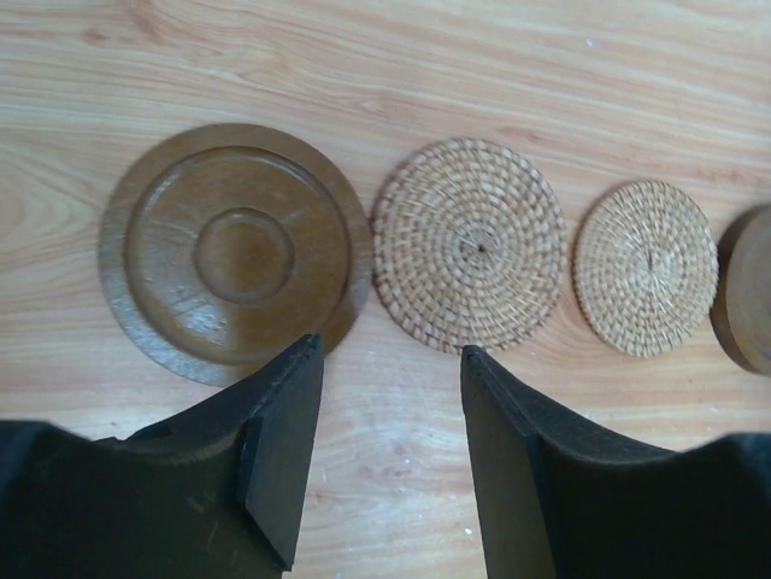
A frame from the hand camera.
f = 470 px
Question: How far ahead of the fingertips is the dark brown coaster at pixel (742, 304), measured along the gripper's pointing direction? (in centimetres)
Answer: About 9.7 centimetres, forward only.

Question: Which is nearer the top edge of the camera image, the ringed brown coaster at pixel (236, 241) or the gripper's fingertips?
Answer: The ringed brown coaster at pixel (236, 241) is closer to the top edge than the gripper's fingertips.

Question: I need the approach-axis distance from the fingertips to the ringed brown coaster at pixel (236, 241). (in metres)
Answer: Roughly 0.061 metres ahead of the tips.

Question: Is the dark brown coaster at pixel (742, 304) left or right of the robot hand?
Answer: Should be right.

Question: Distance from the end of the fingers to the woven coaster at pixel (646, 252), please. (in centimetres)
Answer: I estimate 18.6 centimetres.

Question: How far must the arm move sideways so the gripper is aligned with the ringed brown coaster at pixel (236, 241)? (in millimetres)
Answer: Close to 66 millimetres to the left.

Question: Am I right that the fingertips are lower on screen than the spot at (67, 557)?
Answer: No.

